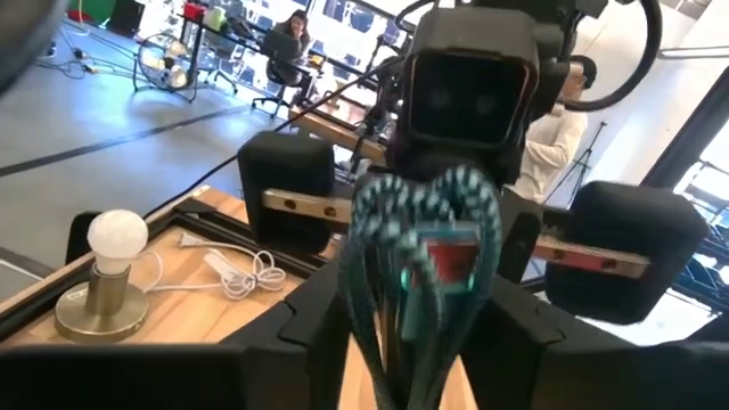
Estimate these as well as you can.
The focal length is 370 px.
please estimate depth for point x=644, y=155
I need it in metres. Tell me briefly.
From the viewpoint of this photo, point x=644, y=155 is 3.755m away.
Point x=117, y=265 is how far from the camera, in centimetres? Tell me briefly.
Point x=117, y=265 appears at a camera distance of 43.1cm.
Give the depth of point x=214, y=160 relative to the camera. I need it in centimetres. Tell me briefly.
In camera coordinates, point x=214, y=160 has a depth of 306.5cm.
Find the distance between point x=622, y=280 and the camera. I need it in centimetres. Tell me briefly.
Point x=622, y=280 sits 15.9cm from the camera.
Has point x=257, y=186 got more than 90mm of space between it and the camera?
yes
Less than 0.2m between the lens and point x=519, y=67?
yes
